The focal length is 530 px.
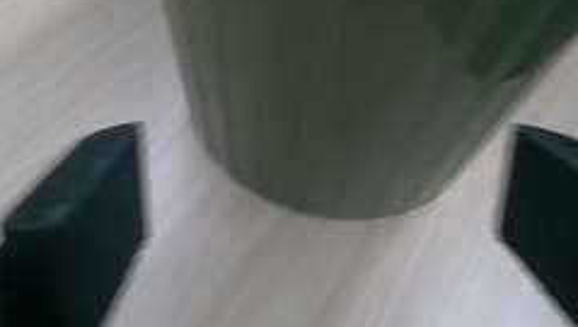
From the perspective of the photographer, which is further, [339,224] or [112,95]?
[112,95]

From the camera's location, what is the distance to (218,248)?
0.243 metres

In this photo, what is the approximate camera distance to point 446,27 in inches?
5.67

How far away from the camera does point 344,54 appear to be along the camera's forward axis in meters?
0.158

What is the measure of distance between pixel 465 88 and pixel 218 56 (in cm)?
8.5

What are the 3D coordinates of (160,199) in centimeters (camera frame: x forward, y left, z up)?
(25.3, 6.2, -1.7)

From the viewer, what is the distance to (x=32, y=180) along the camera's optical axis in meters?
0.252

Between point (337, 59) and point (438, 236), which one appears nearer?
point (337, 59)

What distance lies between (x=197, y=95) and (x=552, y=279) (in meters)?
0.170

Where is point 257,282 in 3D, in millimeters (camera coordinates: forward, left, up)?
(236, 14, -52)

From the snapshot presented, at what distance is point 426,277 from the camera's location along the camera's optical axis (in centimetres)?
24.4

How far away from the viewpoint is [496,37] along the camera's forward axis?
149 millimetres

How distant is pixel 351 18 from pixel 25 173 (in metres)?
0.189

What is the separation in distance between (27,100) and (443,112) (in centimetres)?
21.7

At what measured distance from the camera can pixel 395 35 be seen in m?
0.148

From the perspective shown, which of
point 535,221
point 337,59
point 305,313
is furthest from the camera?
point 305,313

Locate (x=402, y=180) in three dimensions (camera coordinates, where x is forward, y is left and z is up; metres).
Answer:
(0.225, -0.048, -0.007)

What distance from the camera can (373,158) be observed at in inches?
8.11

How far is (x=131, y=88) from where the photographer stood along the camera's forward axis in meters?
0.288

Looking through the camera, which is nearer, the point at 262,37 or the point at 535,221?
the point at 535,221

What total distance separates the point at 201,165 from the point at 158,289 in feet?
0.214

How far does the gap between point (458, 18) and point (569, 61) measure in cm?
22.8

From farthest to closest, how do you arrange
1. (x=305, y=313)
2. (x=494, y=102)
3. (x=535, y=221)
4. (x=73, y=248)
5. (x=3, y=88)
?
(x=3, y=88)
(x=305, y=313)
(x=494, y=102)
(x=535, y=221)
(x=73, y=248)
